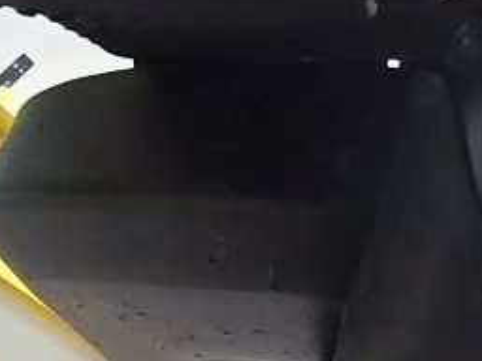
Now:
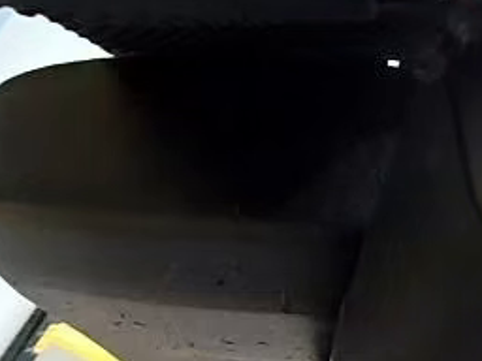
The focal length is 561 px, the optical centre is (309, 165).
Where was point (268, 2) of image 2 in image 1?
on the gripper
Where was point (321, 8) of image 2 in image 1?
on the gripper
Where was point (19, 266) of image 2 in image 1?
on the gripper
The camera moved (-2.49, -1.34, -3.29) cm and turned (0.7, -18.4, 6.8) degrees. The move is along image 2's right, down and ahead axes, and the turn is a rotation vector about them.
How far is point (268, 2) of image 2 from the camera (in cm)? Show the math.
Match in image 1: it moves with the camera, so can't triangulate
Estimated depth ~ 6.3 cm
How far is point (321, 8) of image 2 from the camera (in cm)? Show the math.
Match in image 1: it moves with the camera, so can't triangulate
Estimated depth ~ 6.4 cm
